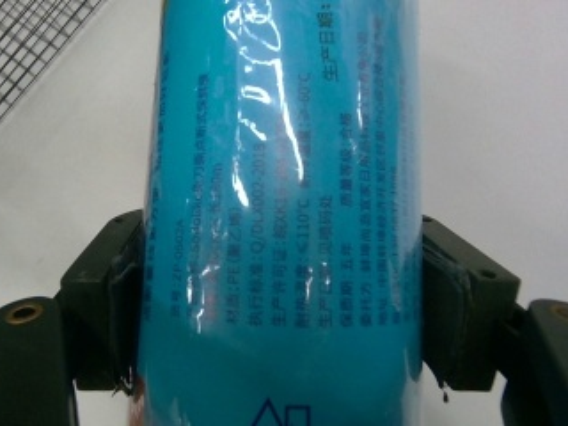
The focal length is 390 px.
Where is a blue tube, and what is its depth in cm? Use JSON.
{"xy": [279, 334], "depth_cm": 6.2}
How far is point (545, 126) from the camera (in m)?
0.170
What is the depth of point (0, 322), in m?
0.063
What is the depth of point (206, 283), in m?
0.064
